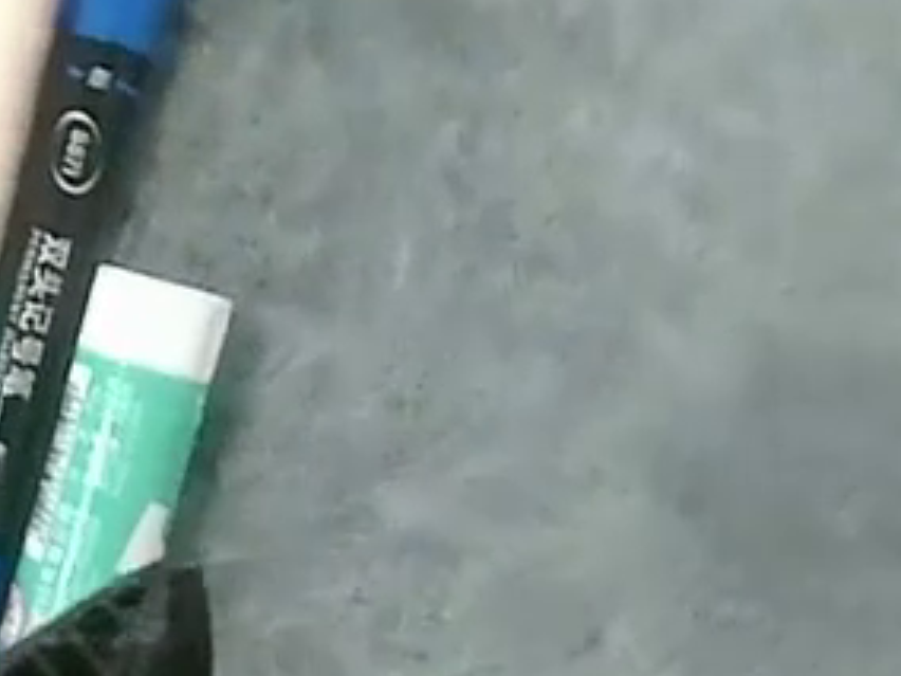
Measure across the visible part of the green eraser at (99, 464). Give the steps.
Actual size ≈ 1.8 cm
Edges: (51, 452), (183, 487)
Apparent size = √((183 − 51)² + (487 − 452)²) = 137 px
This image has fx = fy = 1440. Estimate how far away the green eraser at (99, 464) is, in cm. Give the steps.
Depth = focal length × actual size ÷ apparent size = 1440 × 1.8 ÷ 137 = 18.9 cm
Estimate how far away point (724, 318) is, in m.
0.20
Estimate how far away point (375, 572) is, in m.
0.21
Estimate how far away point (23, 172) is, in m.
0.20
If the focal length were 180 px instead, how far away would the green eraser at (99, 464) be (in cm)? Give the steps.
Depth = focal length × actual size ÷ apparent size = 180 × 1.8 ÷ 137 = 2.4 cm
